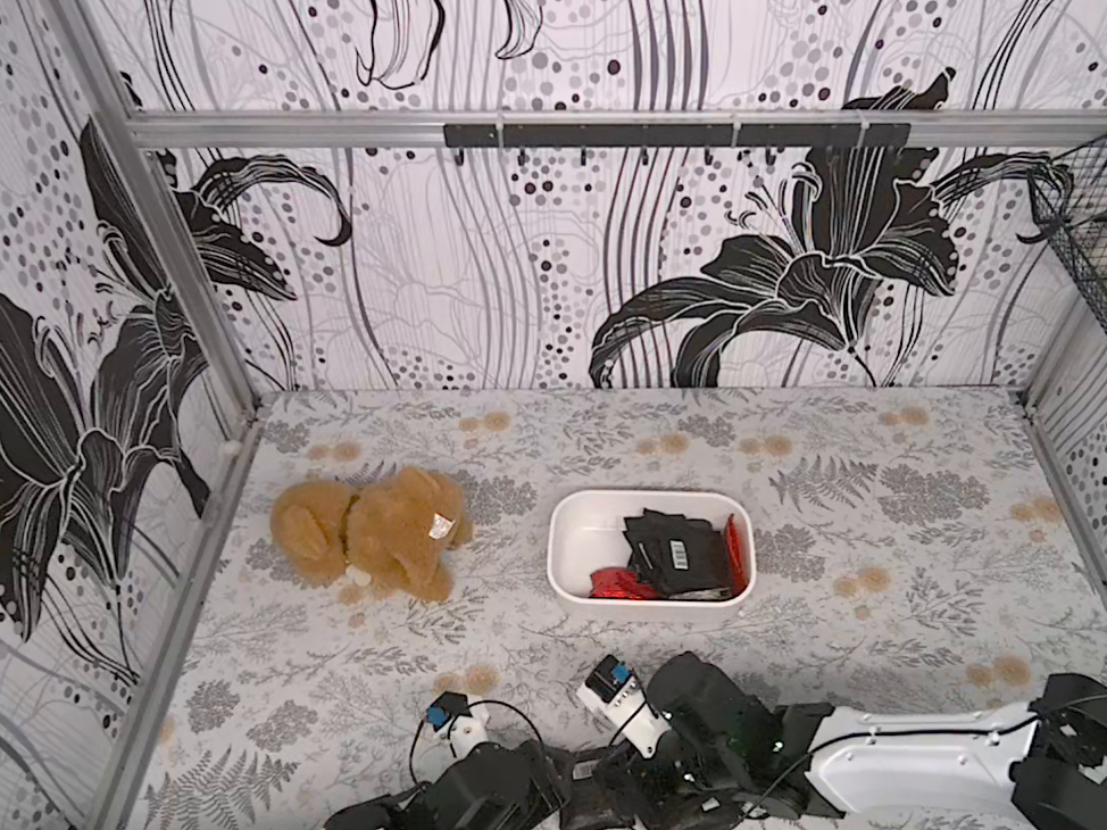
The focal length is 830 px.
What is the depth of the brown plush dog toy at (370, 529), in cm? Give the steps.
Edge pixels: (358, 582), (381, 476)
Actual span ≈ 13.3 cm
Apparent span = √((381 − 358)² + (582 − 476)²) = 108 px
Depth = focal length × actual span / apparent span = 830 × 13.3 / 108 = 102.2 cm
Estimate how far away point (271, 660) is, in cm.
97.5
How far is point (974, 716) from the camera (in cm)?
53.6
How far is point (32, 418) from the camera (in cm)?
80.7
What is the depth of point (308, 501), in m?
0.984
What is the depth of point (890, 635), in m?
0.986
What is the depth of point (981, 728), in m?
0.525
